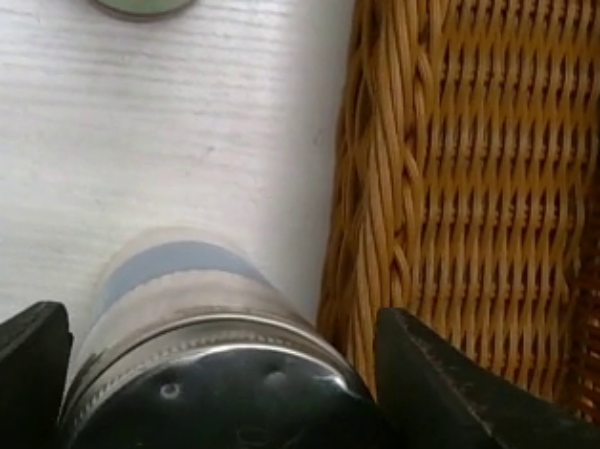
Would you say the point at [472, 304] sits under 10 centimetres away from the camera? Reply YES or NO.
NO
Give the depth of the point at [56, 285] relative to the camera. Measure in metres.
Depth: 0.248 metres.
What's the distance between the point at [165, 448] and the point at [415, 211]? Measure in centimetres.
approx 12.2 centimetres
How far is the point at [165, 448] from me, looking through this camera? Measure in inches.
The point at [165, 448] sits about 4.3 inches away.
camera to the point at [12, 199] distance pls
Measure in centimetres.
I'd say 24.1 centimetres.
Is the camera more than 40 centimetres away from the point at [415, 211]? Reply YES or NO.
NO
